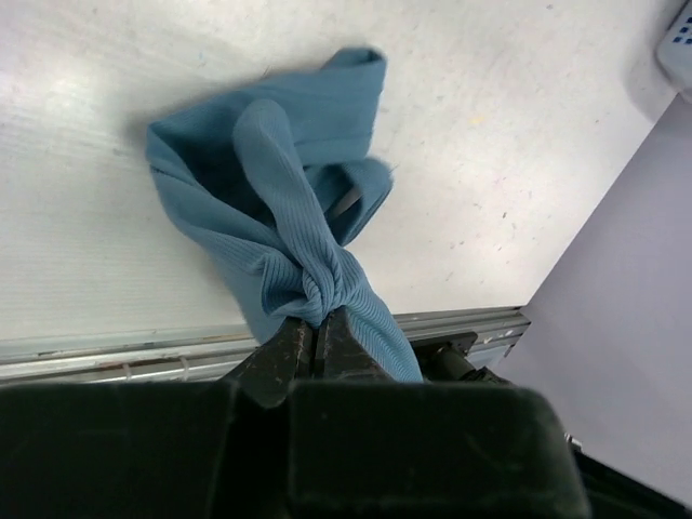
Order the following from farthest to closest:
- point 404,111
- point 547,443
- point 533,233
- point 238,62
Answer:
point 533,233 > point 404,111 > point 238,62 > point 547,443

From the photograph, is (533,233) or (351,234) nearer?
(351,234)

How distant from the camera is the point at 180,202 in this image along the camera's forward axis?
0.194 metres

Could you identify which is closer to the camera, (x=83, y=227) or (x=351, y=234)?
(x=83, y=227)

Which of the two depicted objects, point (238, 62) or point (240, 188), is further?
point (240, 188)

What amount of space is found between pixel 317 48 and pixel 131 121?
0.120 metres

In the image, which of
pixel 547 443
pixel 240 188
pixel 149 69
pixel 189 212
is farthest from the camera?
pixel 240 188

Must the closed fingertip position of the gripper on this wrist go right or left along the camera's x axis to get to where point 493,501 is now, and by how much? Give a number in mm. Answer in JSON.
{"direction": "right", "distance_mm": 16}

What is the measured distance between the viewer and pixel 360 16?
269mm

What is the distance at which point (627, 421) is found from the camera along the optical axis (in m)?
0.716

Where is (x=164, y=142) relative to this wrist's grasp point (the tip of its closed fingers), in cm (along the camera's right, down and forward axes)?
(-8.8, -8.2, 7.8)

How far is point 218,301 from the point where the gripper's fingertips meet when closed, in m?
0.213

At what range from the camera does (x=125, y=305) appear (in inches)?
11.60

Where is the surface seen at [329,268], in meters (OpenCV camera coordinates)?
(-0.003, 0.002, 0.146)

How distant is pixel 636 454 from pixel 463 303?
1.404 feet

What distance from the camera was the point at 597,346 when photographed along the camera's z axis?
2.449ft

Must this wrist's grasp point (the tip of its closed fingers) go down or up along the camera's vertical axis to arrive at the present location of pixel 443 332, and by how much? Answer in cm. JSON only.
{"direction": "down", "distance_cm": 8.4}

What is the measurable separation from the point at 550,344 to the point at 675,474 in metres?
0.261

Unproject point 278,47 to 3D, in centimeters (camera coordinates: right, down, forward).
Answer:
(-3.5, -12.9, 25.1)

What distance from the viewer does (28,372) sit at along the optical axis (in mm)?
280

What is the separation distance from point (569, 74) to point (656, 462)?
2.112 ft

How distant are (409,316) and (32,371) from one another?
0.394 m

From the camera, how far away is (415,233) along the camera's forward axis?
0.442m

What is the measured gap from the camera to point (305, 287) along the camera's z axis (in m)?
0.143

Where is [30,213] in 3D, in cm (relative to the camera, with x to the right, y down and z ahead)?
(-16.6, -2.7, 22.7)

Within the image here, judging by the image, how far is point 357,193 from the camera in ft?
1.082

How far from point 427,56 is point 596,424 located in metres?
0.734
